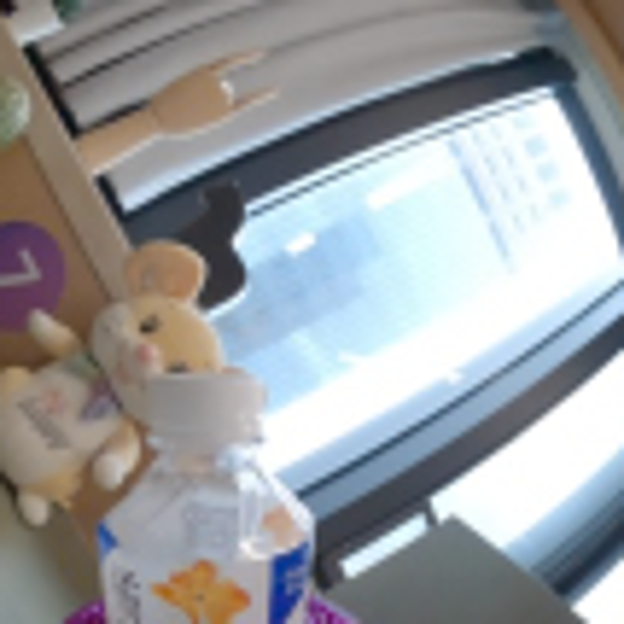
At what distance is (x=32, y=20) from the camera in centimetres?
48.7

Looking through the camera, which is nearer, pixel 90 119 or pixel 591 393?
pixel 90 119

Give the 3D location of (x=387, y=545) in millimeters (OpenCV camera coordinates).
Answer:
(214, 574, 1192)

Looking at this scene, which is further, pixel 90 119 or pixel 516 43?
pixel 516 43

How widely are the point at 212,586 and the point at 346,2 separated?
3.544 feet

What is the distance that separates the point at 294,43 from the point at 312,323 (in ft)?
2.130

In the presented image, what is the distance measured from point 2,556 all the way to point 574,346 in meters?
1.438

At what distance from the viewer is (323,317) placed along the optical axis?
1248 millimetres

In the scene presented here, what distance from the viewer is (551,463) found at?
1.468 metres

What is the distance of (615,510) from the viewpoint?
1.534m

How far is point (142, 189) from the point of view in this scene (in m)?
0.830

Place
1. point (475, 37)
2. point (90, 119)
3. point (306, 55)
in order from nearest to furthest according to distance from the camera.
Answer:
point (90, 119), point (306, 55), point (475, 37)

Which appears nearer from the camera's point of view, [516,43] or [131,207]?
[131,207]

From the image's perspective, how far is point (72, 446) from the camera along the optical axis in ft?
1.276

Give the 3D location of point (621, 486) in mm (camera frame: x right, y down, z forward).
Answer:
(1233, 585, 1595)

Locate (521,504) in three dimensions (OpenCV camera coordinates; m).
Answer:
(0.697, 0.568, 1.444)

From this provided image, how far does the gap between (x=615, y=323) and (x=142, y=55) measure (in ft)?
4.679

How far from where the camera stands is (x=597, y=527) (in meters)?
1.513

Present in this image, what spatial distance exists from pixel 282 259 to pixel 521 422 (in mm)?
747

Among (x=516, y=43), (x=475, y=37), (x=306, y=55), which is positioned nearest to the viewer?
(x=306, y=55)

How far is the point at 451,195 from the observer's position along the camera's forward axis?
1341 millimetres

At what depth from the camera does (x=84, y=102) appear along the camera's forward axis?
2.458ft

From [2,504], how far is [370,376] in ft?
3.358
